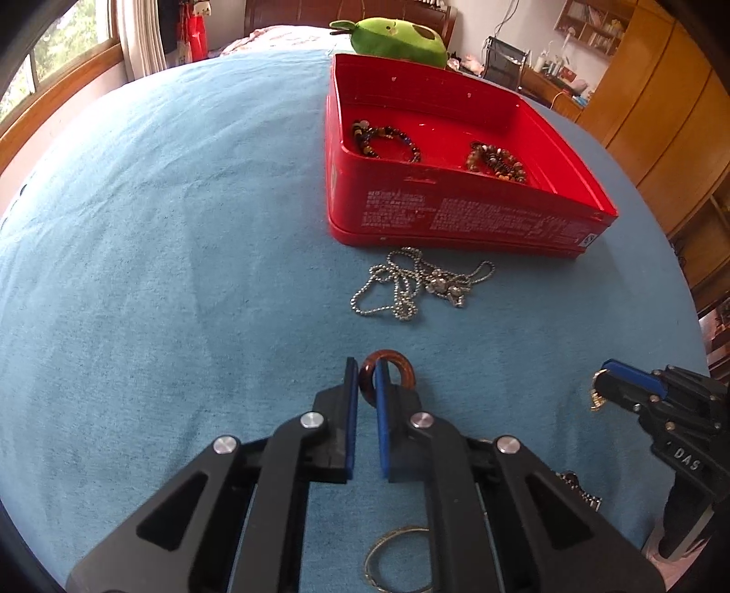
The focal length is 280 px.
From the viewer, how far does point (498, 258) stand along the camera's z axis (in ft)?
0.652

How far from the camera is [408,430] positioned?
0.071m

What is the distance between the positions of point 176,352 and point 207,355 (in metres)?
0.021

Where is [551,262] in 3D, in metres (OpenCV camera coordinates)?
(0.167, -0.034, 0.211)

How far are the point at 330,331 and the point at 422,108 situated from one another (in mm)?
307

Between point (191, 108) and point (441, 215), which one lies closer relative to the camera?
point (441, 215)

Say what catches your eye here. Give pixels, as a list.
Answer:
- brown ring (367, 379)

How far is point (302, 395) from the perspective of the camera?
0.133 m

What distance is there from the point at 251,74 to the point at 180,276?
15.47 inches

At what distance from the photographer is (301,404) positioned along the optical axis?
13.1cm

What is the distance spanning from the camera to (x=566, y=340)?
0.176 meters

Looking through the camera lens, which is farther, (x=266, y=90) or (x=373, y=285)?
(x=266, y=90)

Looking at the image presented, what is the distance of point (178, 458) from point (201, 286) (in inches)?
3.98

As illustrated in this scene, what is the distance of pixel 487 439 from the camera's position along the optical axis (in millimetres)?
137

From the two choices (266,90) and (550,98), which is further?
(550,98)

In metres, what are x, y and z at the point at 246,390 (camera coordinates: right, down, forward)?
(-0.061, 0.046, 0.129)

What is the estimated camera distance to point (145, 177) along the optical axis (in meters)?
0.184

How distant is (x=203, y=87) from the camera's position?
11.27 inches
